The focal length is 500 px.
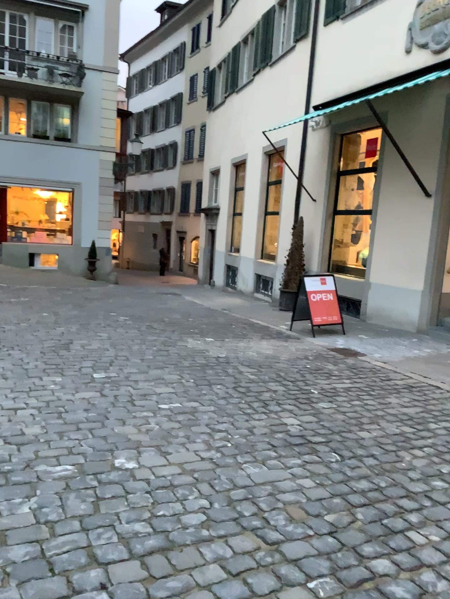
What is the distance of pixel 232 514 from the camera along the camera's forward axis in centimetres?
236

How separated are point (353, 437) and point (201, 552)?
70.0 inches

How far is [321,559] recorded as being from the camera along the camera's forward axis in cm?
209

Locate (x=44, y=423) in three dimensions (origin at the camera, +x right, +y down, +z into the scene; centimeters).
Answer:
(-117, 85, 322)

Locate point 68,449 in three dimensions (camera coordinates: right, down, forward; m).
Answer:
(-0.90, 0.91, 2.87)

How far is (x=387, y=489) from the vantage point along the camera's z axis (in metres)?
2.76

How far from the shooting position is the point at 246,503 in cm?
248

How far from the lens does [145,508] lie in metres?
2.34

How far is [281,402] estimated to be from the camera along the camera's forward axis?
13.7 feet

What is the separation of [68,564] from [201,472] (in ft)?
3.25

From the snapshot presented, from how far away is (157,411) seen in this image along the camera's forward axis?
3.68 metres

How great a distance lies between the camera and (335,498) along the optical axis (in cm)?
260

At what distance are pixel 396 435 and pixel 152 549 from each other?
7.36ft

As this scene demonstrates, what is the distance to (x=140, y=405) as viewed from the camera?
3787mm

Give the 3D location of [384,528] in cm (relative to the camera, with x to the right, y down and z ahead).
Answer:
(76, 112, 235)
